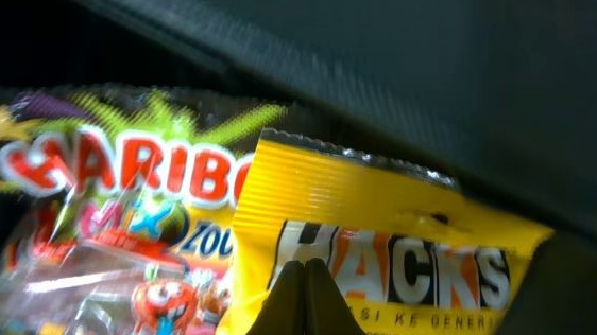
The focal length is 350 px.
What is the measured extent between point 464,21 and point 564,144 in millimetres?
59

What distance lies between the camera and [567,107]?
0.398 ft

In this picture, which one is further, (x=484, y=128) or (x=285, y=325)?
(x=484, y=128)

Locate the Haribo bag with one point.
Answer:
(123, 184)

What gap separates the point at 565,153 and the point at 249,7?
0.126 m

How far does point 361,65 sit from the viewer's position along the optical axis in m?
0.122

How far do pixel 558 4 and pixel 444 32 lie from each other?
0.038 metres

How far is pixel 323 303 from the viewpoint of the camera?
6.8 centimetres

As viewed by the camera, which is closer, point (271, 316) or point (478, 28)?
point (271, 316)

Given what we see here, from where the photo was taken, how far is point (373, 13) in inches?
4.62

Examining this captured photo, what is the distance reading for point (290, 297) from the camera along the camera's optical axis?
7.4 centimetres

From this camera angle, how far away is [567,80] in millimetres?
119

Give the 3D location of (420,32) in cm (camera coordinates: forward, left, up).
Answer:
(11.8, -4.2, 4.7)

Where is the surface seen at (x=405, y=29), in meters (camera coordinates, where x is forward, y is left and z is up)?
(0.118, -0.037, 0.048)

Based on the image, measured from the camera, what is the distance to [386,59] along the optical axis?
0.121m

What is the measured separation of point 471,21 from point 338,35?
0.046m

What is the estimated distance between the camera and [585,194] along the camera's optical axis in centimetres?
12.6
